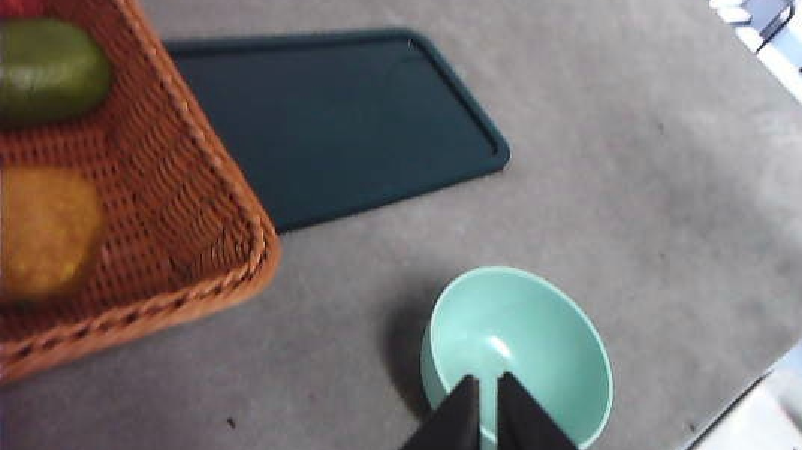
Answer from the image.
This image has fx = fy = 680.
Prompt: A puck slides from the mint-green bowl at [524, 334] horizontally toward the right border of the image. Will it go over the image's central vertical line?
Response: no

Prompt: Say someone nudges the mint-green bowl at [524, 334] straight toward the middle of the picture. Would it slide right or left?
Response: left

